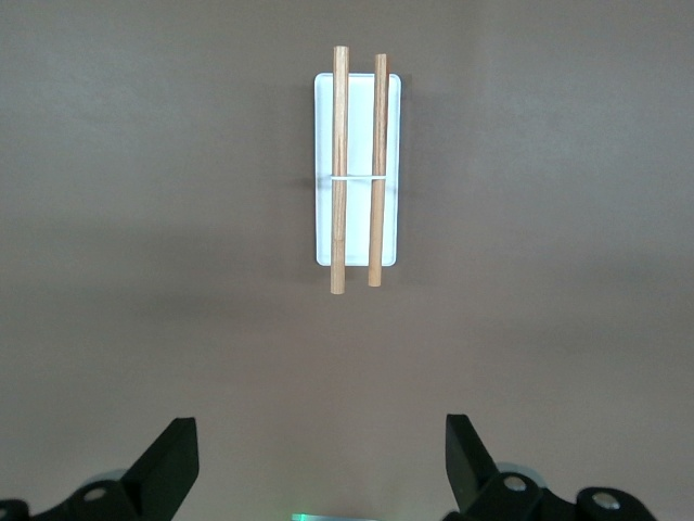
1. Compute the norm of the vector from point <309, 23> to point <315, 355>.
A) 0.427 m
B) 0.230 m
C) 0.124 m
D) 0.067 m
A) 0.427 m
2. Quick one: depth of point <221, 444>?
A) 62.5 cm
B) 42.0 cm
A) 62.5 cm
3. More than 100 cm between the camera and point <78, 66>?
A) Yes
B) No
B) No
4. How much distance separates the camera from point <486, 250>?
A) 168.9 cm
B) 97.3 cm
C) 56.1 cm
C) 56.1 cm
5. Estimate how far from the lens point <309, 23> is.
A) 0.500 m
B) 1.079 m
A) 0.500 m
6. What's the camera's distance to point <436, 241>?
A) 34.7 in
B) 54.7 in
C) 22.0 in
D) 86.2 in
C) 22.0 in
